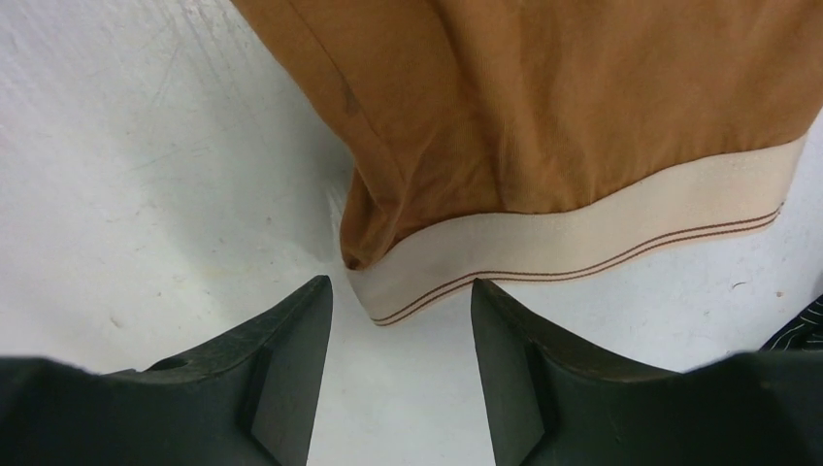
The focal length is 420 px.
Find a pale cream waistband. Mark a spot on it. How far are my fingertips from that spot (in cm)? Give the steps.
Where the fingertips would meet: pixel (399, 284), depth ≈ 14.9 cm
Pale cream waistband: pixel (715, 196), depth ≈ 14.7 cm
Forward = object depth - fingertip depth = 14.7 - 14.9 = -0.2 cm
Right of the fingertips ≈ 11.2 cm
Down from the fingertips ≈ -3.1 cm
Distance = √(forward² + right² + down²) = √((-0.2)² + 11.2² + (-3.1)²) = 11.6 cm
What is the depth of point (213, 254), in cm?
14.8
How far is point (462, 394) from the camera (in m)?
0.22
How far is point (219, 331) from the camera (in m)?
0.17
